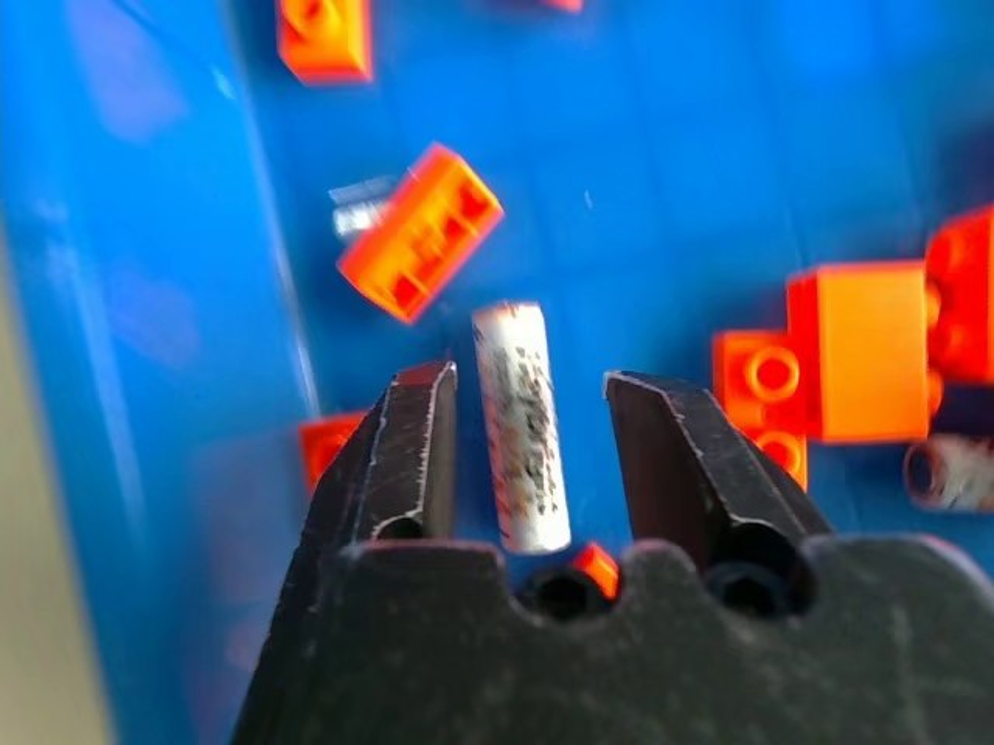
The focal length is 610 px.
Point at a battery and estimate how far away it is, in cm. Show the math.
Pixel: (508, 329)
Endpoints: (506, 302), (537, 554)
Span in pixels = sqrt((537 - 506)^2 + (554 - 302)^2) = 254 px
True span ≈ 5.4 cm
Depth = focal length * true span / span in pixels = 610 * 5.4 / 254 = 13.0 cm
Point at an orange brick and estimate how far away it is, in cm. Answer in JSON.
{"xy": [858, 317], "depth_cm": 11.7}
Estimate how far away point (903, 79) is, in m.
0.139
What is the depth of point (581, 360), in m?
0.141
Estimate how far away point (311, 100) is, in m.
0.140
